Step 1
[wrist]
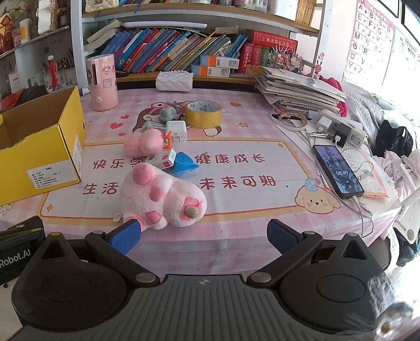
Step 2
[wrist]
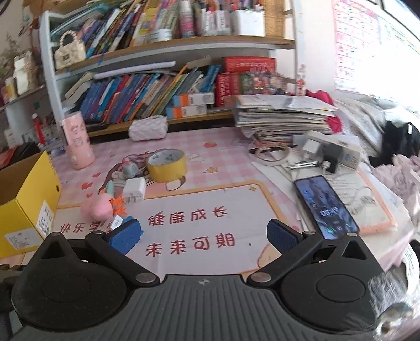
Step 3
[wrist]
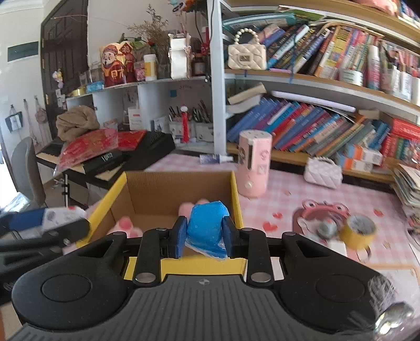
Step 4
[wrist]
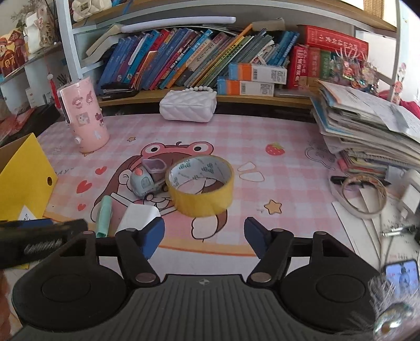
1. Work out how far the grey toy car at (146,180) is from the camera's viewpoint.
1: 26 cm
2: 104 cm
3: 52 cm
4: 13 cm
1
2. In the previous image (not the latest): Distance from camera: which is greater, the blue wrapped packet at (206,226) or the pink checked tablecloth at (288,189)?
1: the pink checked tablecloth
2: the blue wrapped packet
1
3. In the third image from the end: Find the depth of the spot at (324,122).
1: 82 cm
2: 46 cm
2
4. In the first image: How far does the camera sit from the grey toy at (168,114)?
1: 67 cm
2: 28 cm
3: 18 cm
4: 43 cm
4
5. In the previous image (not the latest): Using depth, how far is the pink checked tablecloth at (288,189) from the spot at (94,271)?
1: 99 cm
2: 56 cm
2
